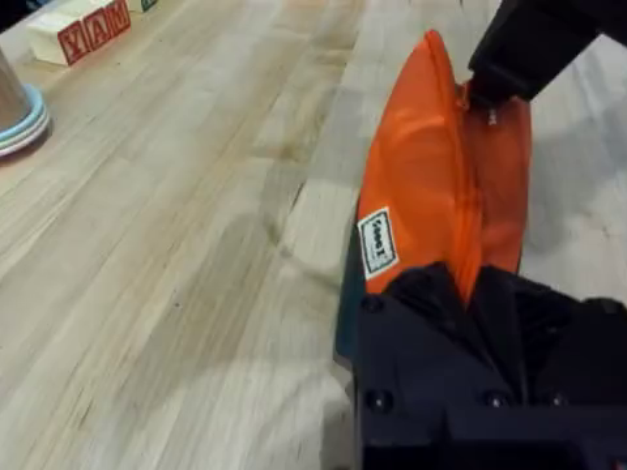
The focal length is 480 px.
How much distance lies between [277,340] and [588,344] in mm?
164

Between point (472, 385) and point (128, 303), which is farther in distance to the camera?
point (128, 303)

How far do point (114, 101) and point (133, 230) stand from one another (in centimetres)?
14.8

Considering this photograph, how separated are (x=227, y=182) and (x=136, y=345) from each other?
129 mm

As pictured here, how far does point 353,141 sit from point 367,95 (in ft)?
0.224

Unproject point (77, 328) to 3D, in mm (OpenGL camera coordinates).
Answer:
(-120, -48, -252)

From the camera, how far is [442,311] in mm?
136

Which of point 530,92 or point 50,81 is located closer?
point 530,92

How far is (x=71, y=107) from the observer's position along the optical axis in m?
0.384

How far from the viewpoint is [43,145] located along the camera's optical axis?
0.351 metres

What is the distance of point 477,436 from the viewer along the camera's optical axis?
0.278 ft

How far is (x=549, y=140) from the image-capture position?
38.0 cm

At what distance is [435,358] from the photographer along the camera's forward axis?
4.49 inches

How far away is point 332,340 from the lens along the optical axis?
0.250m

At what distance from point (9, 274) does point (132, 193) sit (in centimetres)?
8.3

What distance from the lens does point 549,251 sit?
0.297 metres

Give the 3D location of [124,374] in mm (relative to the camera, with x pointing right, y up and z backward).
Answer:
(-90, -67, -235)

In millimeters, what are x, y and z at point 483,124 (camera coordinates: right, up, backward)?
(86, 55, -234)

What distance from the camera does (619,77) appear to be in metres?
0.456

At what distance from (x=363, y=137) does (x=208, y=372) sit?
0.712 feet

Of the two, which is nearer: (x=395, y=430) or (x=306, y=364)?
(x=395, y=430)

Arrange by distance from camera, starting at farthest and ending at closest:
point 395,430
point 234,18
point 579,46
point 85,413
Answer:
point 234,18, point 85,413, point 579,46, point 395,430

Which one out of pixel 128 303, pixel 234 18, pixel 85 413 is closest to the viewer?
pixel 85 413
